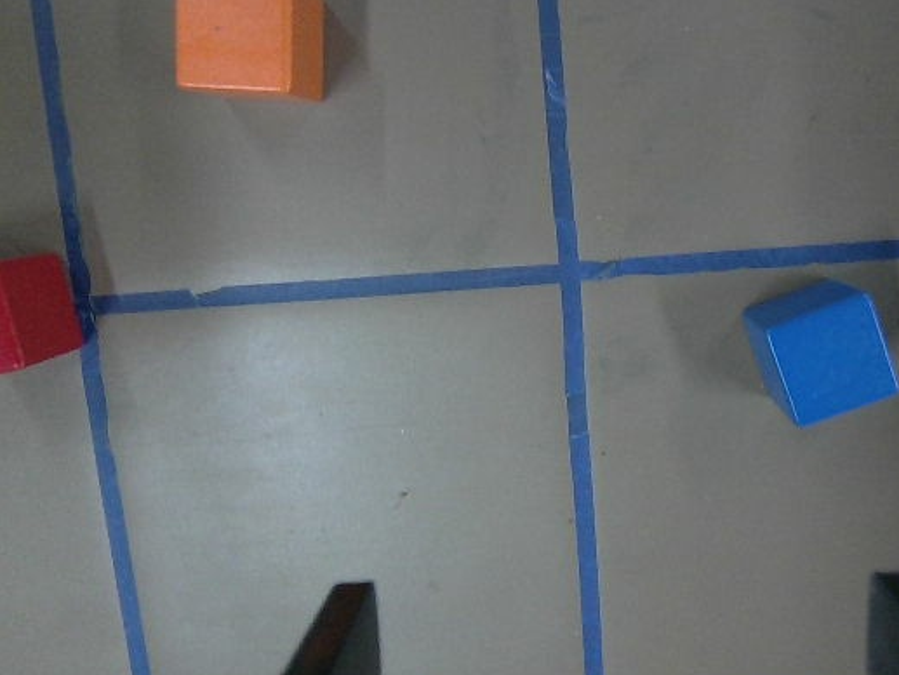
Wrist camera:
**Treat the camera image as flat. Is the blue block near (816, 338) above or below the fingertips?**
In the camera image, the blue block near (816, 338) is above the fingertips.

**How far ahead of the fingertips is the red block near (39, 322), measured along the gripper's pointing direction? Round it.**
22 cm or so.

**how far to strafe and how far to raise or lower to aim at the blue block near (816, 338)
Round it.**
That's 10 cm to the right and 2 cm up.

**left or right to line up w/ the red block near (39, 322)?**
Easy: left.

